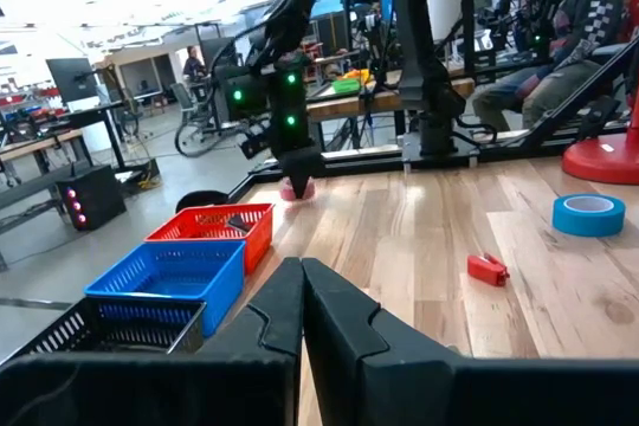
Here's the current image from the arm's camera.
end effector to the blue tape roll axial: 27.8 cm
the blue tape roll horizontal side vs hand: right
